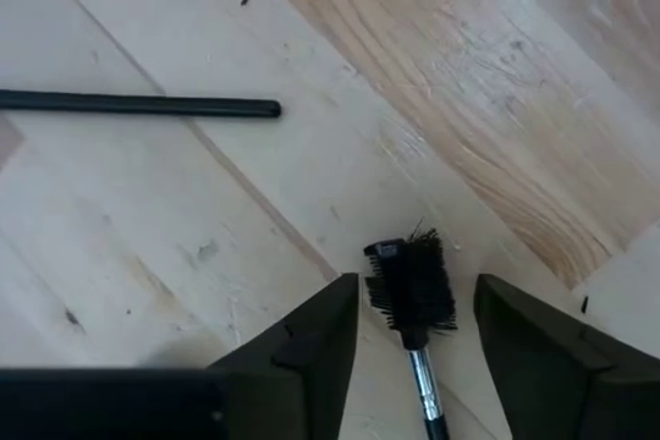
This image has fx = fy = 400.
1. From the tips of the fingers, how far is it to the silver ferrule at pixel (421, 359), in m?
0.019 metres
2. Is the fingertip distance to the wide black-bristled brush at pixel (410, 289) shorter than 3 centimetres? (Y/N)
Y
